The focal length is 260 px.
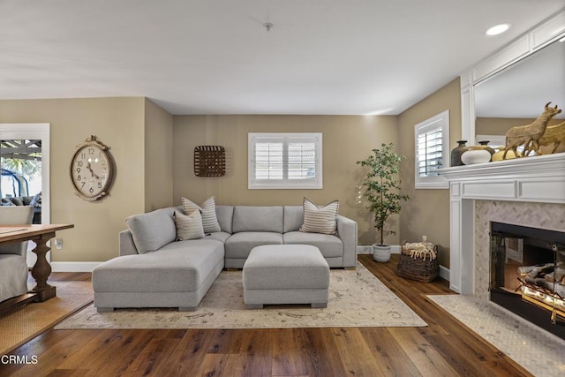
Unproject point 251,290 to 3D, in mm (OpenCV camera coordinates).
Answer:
(-305, 997, 2574)

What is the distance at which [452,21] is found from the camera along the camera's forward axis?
2086 mm

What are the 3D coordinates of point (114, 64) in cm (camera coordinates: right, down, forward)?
(-178, -132, 280)

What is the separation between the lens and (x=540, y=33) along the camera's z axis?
84.4 inches

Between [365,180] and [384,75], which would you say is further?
[365,180]

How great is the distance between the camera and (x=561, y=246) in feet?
6.70

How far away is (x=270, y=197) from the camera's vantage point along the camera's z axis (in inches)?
189

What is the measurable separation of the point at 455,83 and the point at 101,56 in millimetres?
3919

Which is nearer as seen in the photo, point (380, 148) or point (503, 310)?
point (503, 310)

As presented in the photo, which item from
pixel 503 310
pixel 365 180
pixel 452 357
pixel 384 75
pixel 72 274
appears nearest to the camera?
pixel 452 357

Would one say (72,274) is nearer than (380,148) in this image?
Yes

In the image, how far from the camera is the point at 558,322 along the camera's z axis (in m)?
2.02

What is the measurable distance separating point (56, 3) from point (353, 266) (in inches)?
161

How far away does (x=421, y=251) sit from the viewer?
133 inches

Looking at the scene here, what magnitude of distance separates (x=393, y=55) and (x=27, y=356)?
3.93 m

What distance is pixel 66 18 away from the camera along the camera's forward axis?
204 centimetres

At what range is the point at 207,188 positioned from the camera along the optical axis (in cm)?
479

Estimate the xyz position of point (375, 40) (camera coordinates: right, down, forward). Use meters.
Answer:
(0.83, -1.32, 2.35)

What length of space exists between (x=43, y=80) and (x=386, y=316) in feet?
15.3

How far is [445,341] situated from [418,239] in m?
2.23

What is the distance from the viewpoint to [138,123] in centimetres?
377

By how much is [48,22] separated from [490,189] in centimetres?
410

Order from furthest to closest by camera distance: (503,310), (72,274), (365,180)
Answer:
(365,180)
(72,274)
(503,310)
